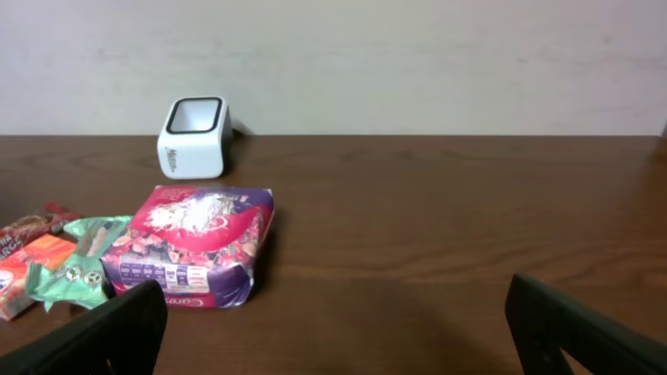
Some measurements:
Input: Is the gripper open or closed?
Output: The gripper is open.
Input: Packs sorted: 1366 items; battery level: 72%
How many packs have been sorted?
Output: 1366 items have been sorted.
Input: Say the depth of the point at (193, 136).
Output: Approximately 45.6 centimeters.
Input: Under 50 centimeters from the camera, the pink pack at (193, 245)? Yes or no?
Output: Yes.
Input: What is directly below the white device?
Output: It is a pink and purple printed pack.
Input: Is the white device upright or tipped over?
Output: The white device is standing upright.
